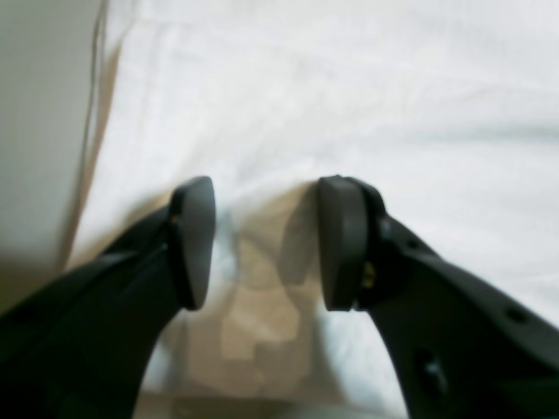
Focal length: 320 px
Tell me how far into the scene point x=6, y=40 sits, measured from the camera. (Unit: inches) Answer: I'd say 5.4 in.
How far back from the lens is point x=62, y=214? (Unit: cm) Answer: The depth is 13.2 cm.
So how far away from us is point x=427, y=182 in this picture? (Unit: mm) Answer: 128 mm or so.
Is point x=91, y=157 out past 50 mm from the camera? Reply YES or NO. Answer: YES
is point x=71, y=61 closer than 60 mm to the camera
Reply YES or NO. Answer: NO
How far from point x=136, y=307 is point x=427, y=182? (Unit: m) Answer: Best guess: 0.113 m.
